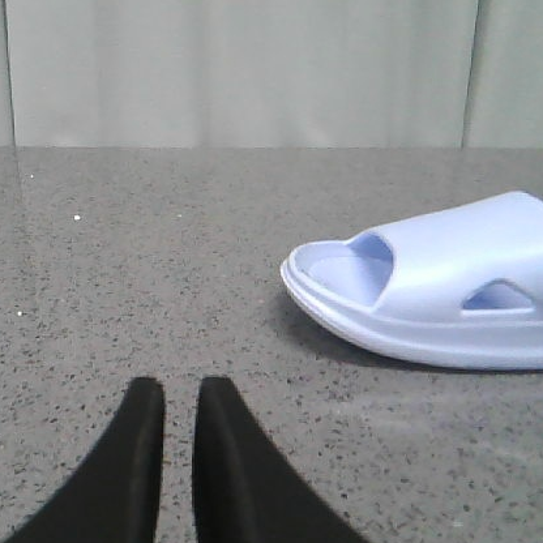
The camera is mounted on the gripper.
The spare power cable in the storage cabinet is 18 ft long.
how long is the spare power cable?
The spare power cable is 18 ft long.
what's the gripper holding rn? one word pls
Nothing
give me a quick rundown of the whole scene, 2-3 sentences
A pale bluish-white slip-on shoe sits on the right side of a grey speckled surface, cut off by the edge of the frame. Two dark gripper fingers come up from the bottom, left of center. A plain whitish backdrop runs across the top.
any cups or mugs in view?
No, none in view.
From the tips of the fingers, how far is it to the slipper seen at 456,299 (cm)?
19.9 cm
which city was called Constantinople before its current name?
Istanbul was formerly called Constantinople.
